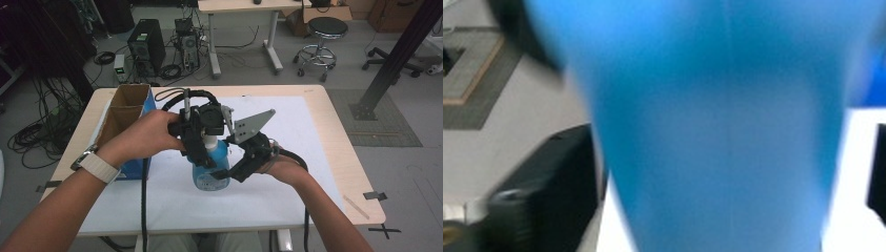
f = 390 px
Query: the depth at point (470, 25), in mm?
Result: 1770
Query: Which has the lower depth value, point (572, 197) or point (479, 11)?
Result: point (572, 197)
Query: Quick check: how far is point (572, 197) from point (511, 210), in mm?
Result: 18
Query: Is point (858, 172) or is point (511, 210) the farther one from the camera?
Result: point (858, 172)
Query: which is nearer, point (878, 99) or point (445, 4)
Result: point (878, 99)
